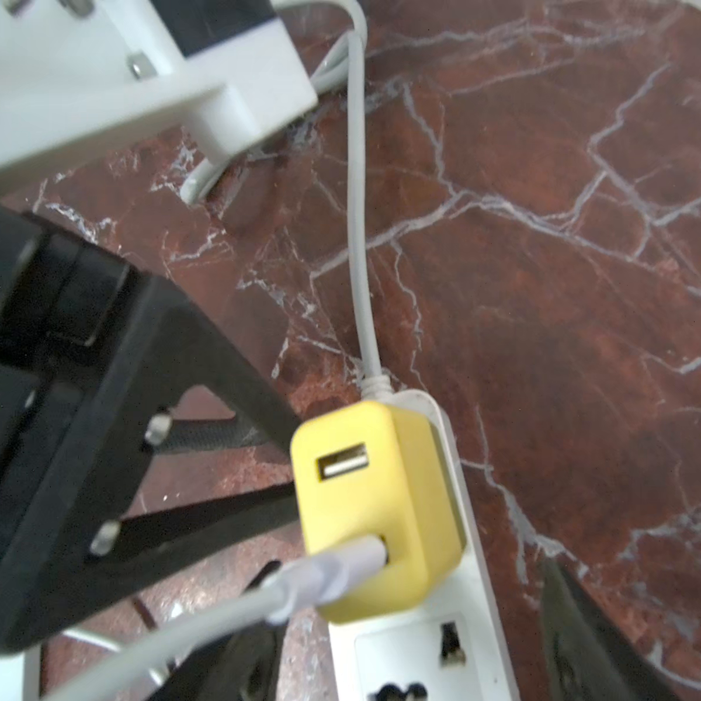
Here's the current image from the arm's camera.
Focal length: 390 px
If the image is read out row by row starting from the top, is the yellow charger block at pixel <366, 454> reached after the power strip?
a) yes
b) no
b
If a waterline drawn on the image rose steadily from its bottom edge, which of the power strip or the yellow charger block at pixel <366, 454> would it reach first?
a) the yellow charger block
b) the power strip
b
